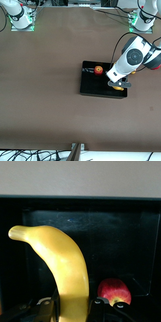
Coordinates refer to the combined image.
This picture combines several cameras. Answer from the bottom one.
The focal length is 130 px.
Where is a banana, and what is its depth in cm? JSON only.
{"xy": [63, 272], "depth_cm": 12.8}
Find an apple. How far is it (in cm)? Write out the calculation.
Location: (114, 290)
Opposite edges: (97, 292), (129, 292)
Apparent size = 129 - 97 = 32 px
True size ~ 7.1 cm
Distance from the camera = focal length * true size / apparent size = 130 * 7.1 / 32 = 28.8 cm
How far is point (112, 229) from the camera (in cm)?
29.1
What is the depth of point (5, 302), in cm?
21.6
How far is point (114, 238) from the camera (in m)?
0.297
